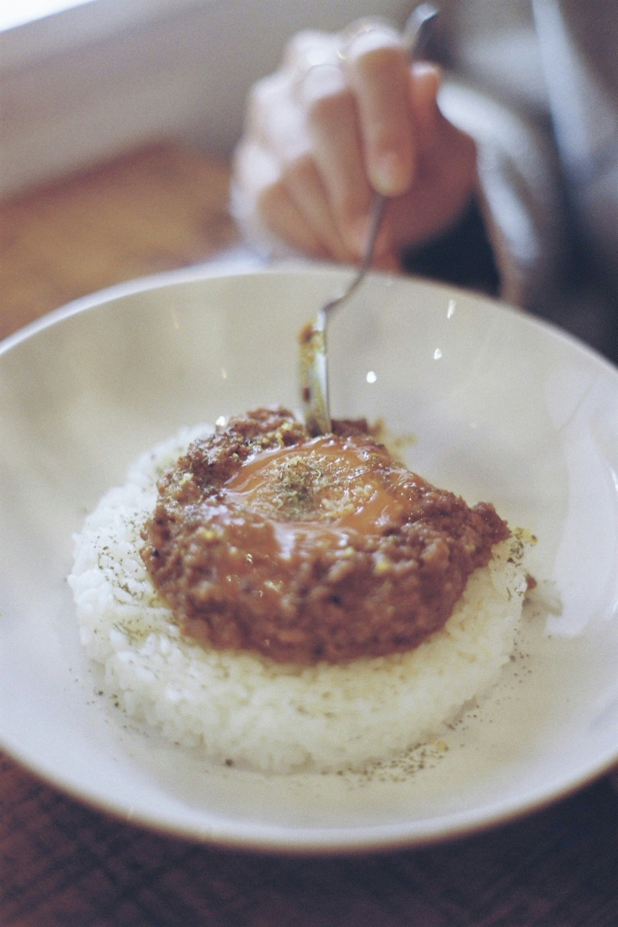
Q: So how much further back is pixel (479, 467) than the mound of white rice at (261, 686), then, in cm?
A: 7.8 cm
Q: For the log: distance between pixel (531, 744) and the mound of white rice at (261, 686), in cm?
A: 7.9 cm
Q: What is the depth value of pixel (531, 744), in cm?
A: 35.8 cm
